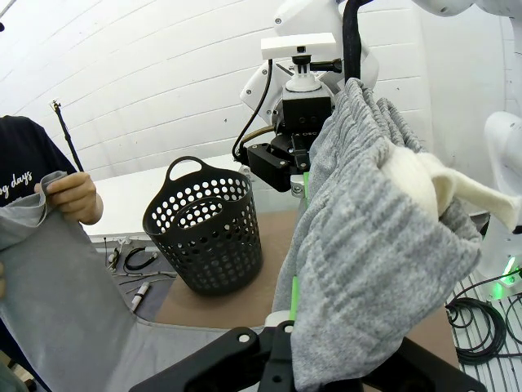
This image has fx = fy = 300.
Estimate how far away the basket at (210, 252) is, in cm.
56.1
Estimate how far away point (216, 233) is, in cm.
50.5
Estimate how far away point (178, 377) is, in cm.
7.9
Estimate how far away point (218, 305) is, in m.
0.584
